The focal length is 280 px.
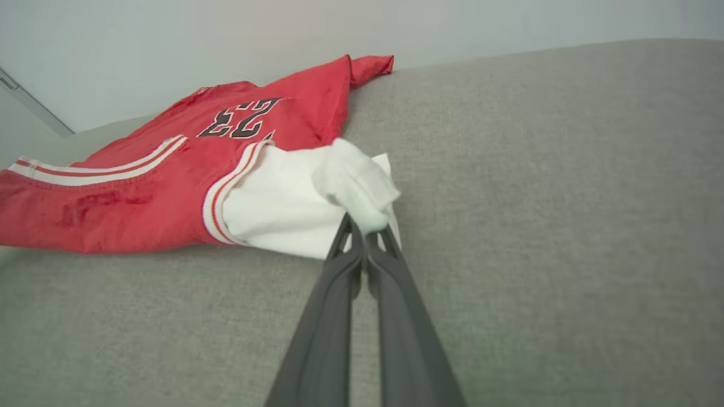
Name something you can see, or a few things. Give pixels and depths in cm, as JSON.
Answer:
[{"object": "garment", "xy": [170, 186], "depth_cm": 19.5}]

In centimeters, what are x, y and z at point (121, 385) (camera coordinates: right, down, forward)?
(-13.4, 10.4, 14.6)

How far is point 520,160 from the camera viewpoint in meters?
0.18

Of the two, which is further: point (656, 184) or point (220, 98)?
point (220, 98)

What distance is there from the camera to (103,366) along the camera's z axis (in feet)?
0.51

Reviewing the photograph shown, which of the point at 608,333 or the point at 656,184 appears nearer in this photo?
the point at 608,333

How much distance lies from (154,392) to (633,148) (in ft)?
1.04

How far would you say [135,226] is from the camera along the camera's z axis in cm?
19.4

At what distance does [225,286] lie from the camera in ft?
0.55

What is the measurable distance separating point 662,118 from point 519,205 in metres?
0.14

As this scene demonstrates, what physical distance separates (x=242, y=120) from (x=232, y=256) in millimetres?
186

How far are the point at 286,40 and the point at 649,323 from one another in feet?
1.90

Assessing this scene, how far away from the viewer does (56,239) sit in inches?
8.19

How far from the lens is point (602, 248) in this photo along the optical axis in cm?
13.5

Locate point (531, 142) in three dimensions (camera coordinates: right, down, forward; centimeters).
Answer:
(12.1, -4.1, 19.2)

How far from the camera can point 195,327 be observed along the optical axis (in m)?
0.16

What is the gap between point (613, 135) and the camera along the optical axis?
0.18 m

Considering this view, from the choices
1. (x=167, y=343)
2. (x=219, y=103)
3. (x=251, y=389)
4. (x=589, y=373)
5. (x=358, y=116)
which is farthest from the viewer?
(x=219, y=103)
